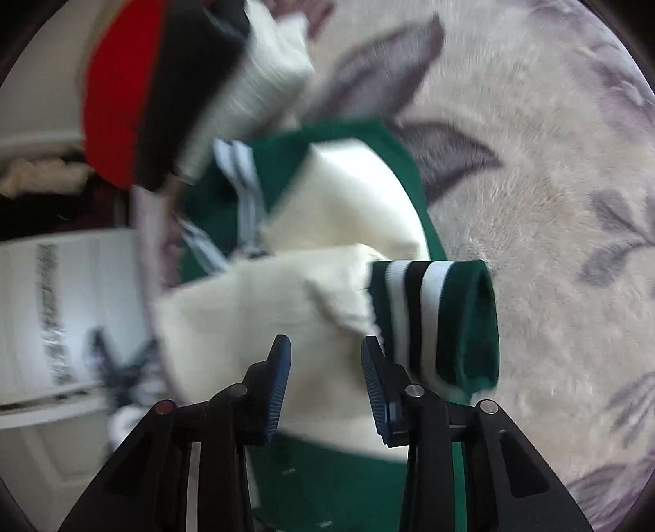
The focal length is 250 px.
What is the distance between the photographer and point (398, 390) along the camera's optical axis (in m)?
0.077

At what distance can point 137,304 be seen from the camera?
3.841ft

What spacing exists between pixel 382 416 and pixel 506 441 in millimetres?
42

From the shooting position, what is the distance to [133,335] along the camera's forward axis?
3.632ft

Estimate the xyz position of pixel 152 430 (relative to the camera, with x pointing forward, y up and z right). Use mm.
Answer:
(54, -46, -52)

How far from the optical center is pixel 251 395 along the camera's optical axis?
3.06 inches

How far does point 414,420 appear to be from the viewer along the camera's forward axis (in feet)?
0.214

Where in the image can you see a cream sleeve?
[254,311]

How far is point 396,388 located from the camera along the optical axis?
7.8 centimetres

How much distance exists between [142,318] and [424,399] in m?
1.554

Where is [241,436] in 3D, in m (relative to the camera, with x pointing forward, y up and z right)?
(0.062, -0.046, -0.024)

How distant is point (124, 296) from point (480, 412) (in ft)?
5.202

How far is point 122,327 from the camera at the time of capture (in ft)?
3.505

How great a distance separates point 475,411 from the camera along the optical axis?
2.52 inches

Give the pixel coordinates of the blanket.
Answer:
[532, 164]
